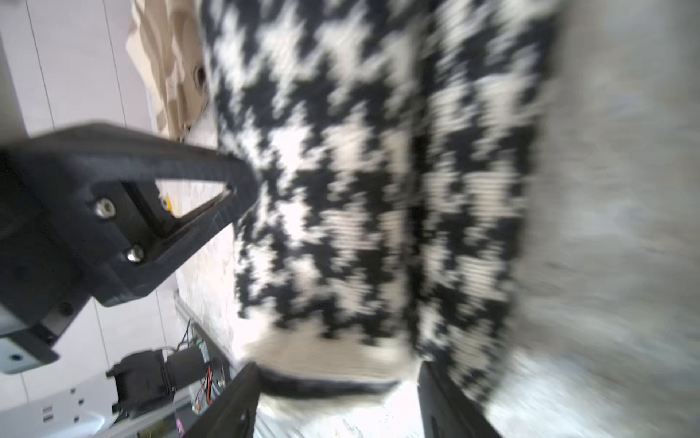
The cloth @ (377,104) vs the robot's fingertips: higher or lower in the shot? Higher.
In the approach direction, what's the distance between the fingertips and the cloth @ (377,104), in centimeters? Roughly 4.4 cm.
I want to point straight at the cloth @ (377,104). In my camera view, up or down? Up.
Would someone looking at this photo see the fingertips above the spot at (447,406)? Yes.
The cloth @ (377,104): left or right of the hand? Right.
